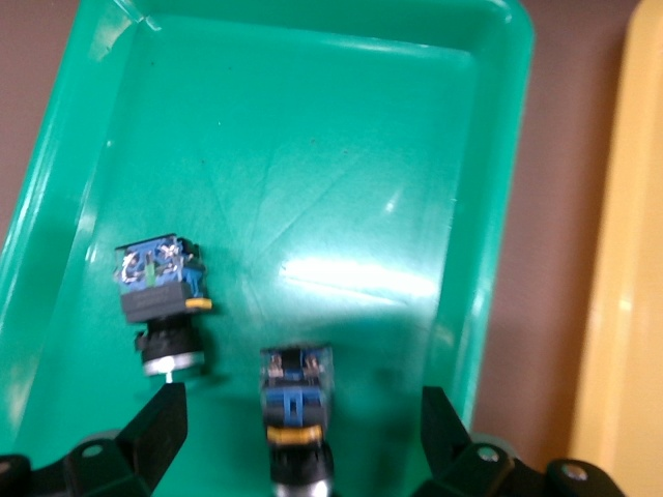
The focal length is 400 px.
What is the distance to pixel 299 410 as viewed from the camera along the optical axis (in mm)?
175

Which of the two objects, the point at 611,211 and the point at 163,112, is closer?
the point at 611,211

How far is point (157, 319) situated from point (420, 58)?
20.1 centimetres

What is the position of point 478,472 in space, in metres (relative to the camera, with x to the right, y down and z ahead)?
(0.035, 0.055, 0.097)

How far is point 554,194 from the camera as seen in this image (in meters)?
0.212

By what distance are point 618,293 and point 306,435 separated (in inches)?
5.93

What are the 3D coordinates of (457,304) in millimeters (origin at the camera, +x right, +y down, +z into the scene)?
(60, 27, 196)

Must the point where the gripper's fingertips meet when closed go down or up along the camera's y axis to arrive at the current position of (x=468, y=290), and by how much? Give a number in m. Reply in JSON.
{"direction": "up", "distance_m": 0.040}

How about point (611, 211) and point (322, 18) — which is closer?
point (611, 211)

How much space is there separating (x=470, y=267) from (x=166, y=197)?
0.173 m

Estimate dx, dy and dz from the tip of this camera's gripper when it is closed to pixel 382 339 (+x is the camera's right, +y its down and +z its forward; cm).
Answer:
(3.6, -1.3, 4.6)

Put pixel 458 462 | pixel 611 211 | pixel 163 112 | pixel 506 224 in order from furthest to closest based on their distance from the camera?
pixel 163 112 > pixel 506 224 > pixel 611 211 > pixel 458 462

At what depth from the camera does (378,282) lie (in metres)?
0.214

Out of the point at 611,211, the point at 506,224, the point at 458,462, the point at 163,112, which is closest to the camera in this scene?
the point at 458,462

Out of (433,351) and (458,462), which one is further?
(433,351)

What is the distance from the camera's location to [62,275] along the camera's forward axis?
0.231 m

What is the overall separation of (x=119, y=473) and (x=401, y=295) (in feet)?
0.484

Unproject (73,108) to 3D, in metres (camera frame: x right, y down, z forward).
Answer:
(-0.148, -0.081, 0.225)

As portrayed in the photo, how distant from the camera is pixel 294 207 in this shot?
8.82 inches

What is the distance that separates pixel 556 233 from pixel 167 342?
0.205 metres

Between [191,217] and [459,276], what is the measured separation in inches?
5.95

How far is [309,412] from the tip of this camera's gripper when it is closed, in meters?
0.016

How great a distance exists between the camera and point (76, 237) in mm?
233

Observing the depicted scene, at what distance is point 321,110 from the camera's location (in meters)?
0.230

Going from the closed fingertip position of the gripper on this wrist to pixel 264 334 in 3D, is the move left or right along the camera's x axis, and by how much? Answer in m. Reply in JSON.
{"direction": "left", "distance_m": 0.027}

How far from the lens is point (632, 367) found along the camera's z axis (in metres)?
0.195

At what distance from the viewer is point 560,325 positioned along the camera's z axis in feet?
0.662
